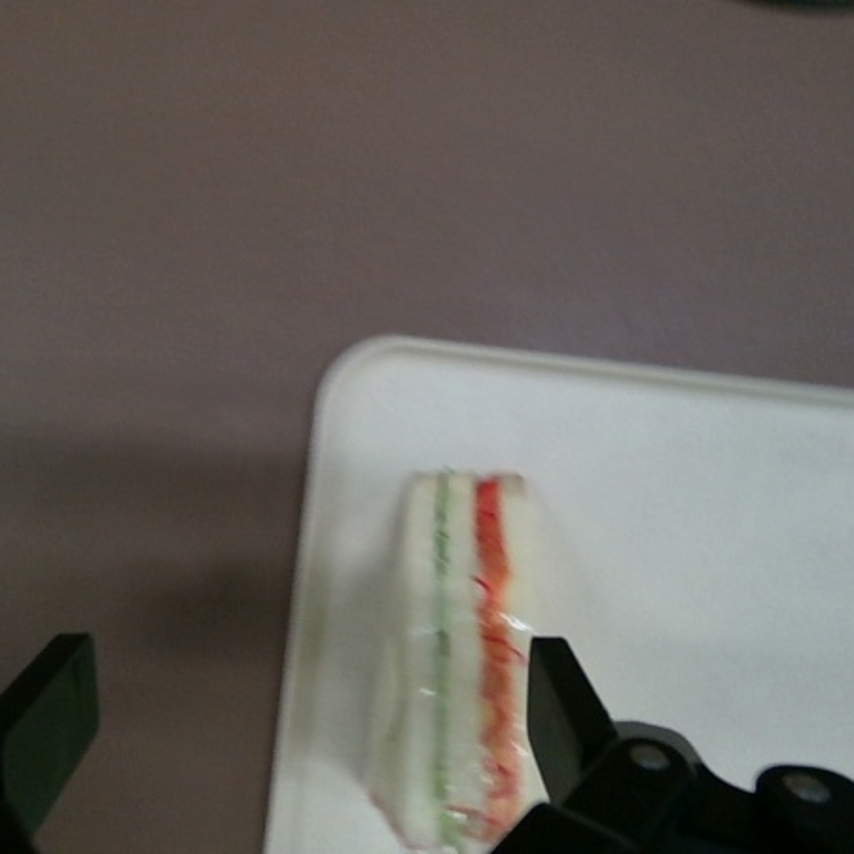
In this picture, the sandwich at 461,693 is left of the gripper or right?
Right.
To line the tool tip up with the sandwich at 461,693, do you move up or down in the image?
Down.
